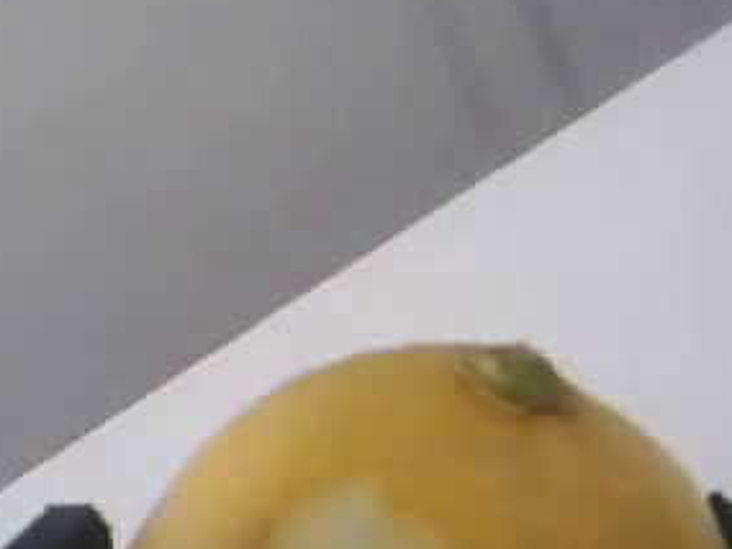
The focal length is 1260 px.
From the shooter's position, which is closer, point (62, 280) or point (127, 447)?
point (127, 447)

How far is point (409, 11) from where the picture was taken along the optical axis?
2.569 feet

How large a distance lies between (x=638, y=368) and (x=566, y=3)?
1.376 ft

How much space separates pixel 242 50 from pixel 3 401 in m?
0.290

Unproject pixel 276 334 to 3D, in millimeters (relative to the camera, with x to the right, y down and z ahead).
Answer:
(-39, 26, 551)

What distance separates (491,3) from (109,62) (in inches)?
9.47

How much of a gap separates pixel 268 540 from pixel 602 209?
1.397 ft

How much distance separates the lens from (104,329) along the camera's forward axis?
33.16 inches

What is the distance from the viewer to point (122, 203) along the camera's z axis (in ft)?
2.608

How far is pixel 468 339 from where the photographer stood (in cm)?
49.7

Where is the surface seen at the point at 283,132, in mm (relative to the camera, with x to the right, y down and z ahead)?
(-52, -90, 801)

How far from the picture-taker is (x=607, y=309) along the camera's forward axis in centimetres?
47.2

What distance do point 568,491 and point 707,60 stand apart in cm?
45.6

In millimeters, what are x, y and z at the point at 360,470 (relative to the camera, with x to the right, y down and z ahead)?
(0, 15, 94)

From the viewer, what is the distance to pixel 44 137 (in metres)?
0.757

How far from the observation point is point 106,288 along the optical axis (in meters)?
0.825

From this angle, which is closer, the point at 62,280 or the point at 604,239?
the point at 604,239

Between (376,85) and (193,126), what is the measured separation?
11.9cm

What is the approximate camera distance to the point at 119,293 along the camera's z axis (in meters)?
0.830

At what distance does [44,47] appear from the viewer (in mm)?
728
